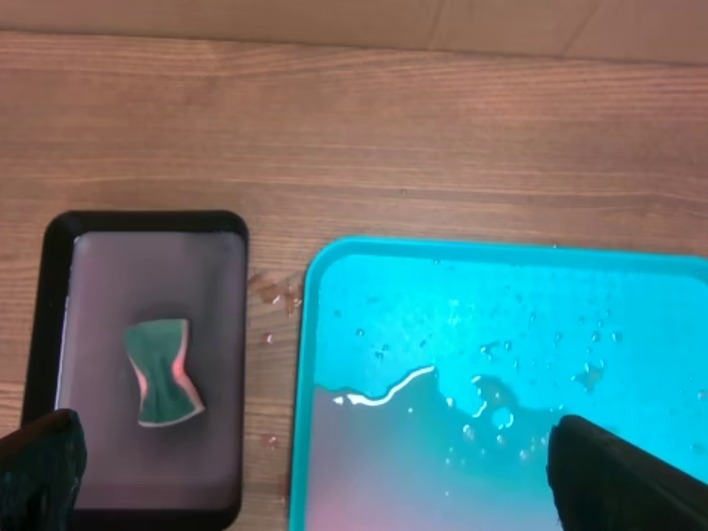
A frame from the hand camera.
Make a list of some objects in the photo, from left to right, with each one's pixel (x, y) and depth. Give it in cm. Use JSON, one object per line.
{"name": "black tray", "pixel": [102, 272], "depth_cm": 46.1}
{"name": "green sponge", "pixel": [157, 350], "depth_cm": 41.8}

